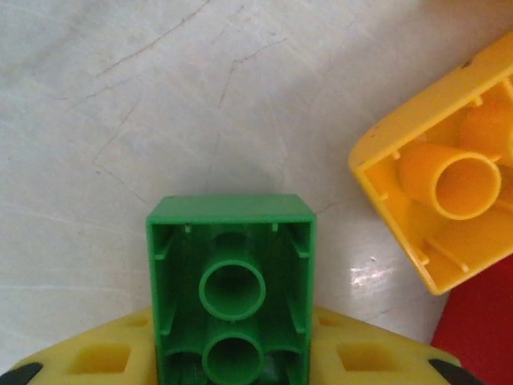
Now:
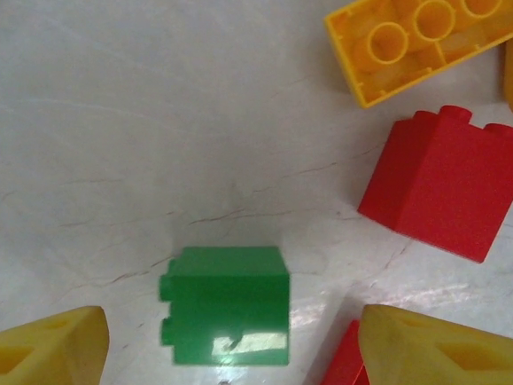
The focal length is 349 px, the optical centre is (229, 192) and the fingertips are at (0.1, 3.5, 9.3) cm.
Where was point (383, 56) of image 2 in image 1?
[453, 205]
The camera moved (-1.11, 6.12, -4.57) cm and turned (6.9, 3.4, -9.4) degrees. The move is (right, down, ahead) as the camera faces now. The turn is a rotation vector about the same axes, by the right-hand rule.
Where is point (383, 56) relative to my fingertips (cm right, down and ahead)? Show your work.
In image 1: (453, 205)
Lens distortion: small
Without the rotation = (453, 205) rotated by (-6.9, -3.4, 9.4) degrees = (420, 280)
Parallax in y = 280 - 56 = 224 px
Pixels from centre = 280 - 192 = 88 px
Depth = (focal length * move down - pixels from centre * move ahead) / parallax = (349 * 6.12 - 88 * (-4.57)) / 224 = (2135.88 - (-402.16)) / 224 = 2538.04 / 224 = 11.3 cm
Right of the camera = (x - centre x) * depth / focal length = (383 - 229) * 11.3 / 349 = 5.0 cm
Down from the camera = (y - centre y) * depth / focal length = (56 - 192) * 11.3 / 349 = -4.4 cm
Offset = (right, down, depth) - fingertips = (5.0, -4.4, 11.3) - (0.1, 3.5, 9.3) = (4.9, -7.9, 2.0) cm
Between the fingers? no
